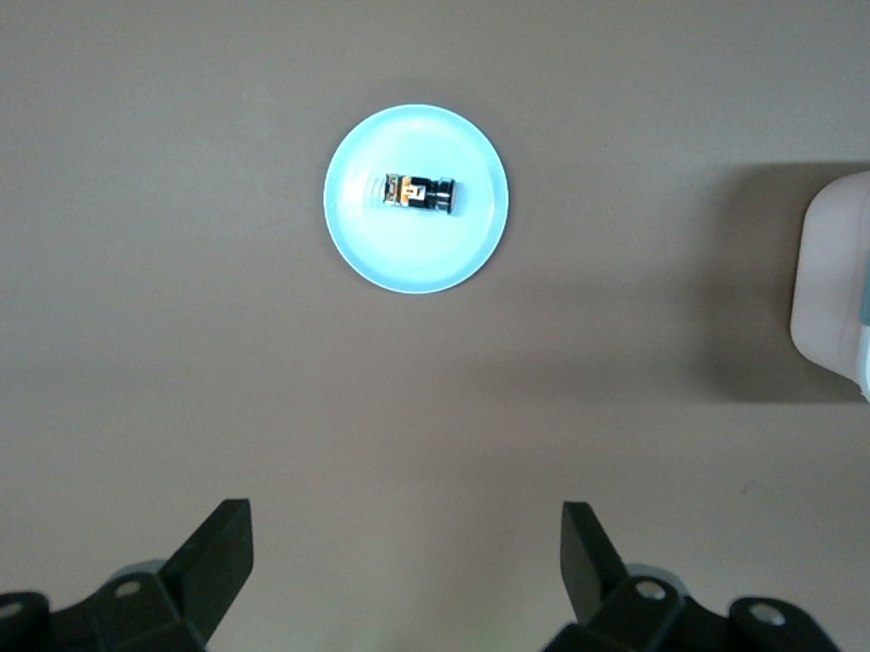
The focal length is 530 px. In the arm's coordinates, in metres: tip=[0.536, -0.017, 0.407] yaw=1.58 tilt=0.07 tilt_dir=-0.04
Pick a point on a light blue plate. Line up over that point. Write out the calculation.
Light blue plate: at (409, 250)
Spot straight below the gripper: (431, 328)
Error right in the picture ≈ -0.020 m
Error up in the picture ≈ 0.084 m
Picture right, in the arm's axes = (cos(yaw), sin(yaw)) = (cos(1.58), sin(1.58)) = (-0.009, 1.000)
Picture up, in the arm's axes = (-sin(yaw), cos(yaw)) = (-1.000, -0.009)
Move = error right × picture right + error up × picture up = -0.020 × (-0.009, 1.000) + 0.084 × (-1.000, -0.009) = (-0.084, -0.021) m
Goal = tip + move = (0.536, -0.017) + (-0.084, -0.021) = (0.452, -0.038) m
Distance to move = √((-0.084)² + (-0.021)²) = 0.087 m
Already lined up (within 0.02 m)? 0.087 ≥ 0.02, so no
